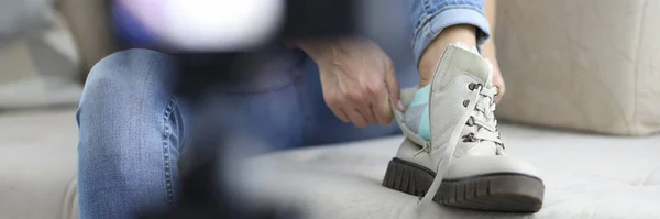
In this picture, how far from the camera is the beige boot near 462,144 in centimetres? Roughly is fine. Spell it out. One hundred thirty centimetres.
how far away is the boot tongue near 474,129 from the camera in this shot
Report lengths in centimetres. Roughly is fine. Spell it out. One hundred thirty-one centimetres.
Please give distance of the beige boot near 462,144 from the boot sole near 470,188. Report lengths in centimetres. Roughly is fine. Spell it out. Twelve centimetres.
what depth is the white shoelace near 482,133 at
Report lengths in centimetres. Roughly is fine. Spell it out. One hundred thirty-one centimetres.
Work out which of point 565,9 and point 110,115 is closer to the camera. Point 110,115.
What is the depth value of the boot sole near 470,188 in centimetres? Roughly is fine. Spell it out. One hundred eighteen centimetres.
